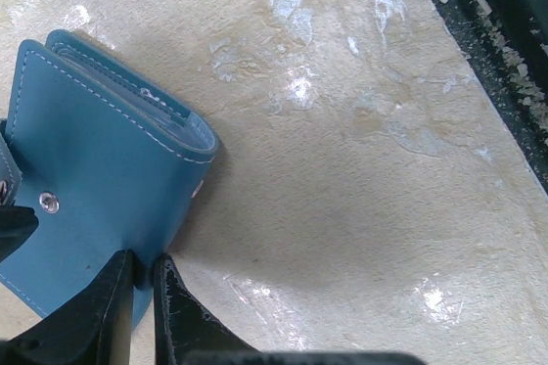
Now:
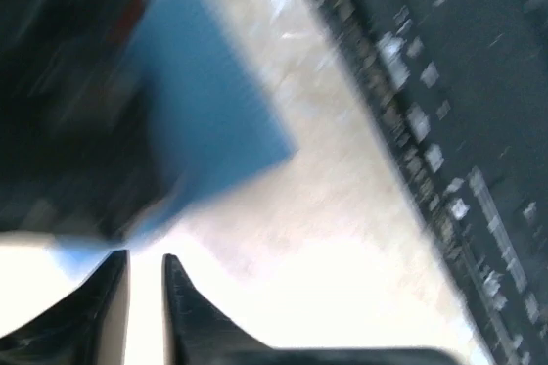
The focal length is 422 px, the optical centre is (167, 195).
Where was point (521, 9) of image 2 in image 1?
out of view
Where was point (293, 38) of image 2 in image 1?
[410, 49]
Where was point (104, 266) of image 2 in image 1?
on the gripper
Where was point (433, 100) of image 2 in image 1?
out of view
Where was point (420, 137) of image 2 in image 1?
out of view
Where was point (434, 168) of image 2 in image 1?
out of view
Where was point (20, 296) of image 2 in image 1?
hidden
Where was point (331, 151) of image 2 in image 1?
[468, 196]
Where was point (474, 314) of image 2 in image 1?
out of view
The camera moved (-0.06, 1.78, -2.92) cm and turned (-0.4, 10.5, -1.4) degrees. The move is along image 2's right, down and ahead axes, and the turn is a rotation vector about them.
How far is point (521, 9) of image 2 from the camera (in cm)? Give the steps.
Same point in image 1: out of view, so can't triangulate
Depth ≈ 12.8 cm
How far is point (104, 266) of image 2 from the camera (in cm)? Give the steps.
Same point in image 1: it moves with the camera, so can't triangulate
Depth ≈ 12.8 cm
